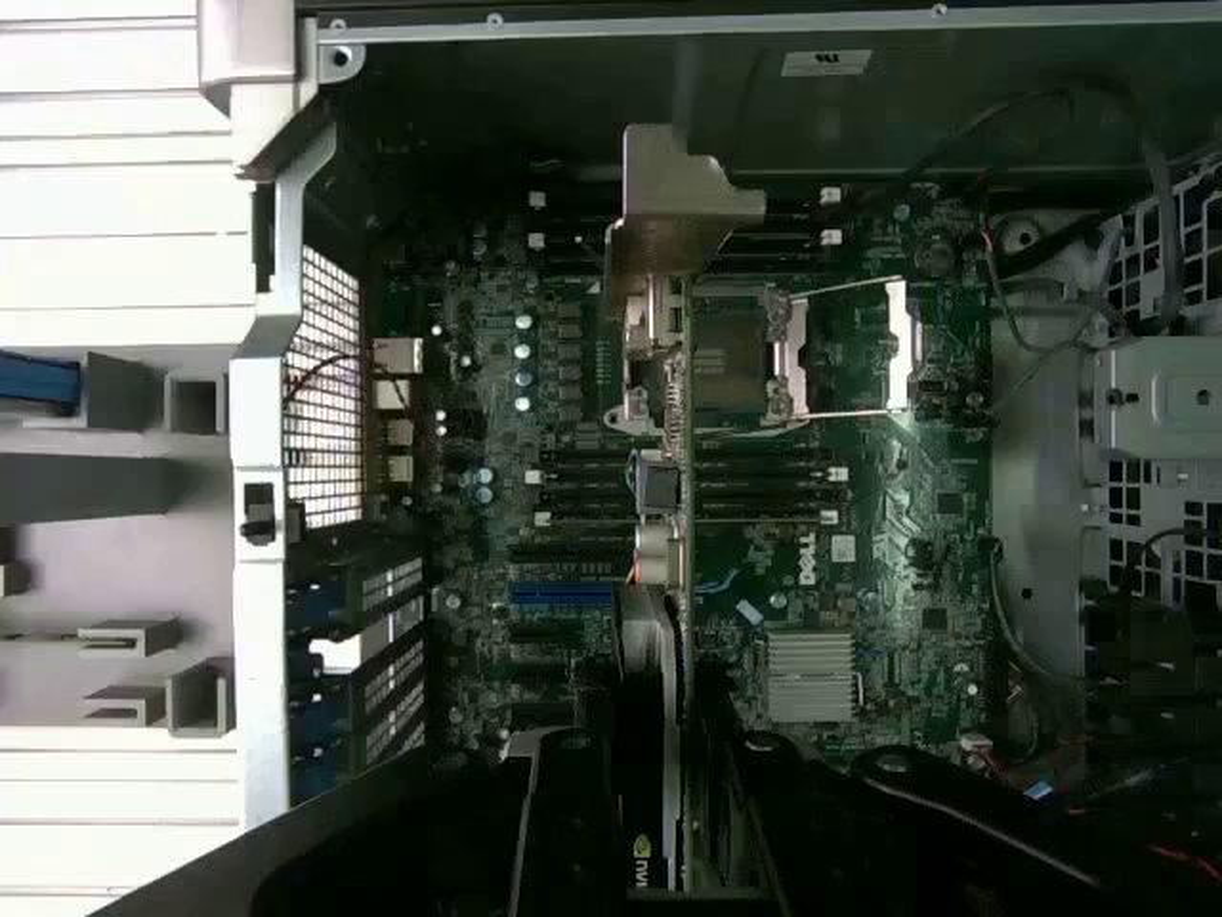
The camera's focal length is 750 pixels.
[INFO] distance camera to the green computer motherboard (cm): 37.7
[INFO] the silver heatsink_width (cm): 4.3
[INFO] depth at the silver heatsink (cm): 37.3
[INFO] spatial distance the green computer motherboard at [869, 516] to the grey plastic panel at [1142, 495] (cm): 12.7
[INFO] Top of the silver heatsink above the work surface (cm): 2.0
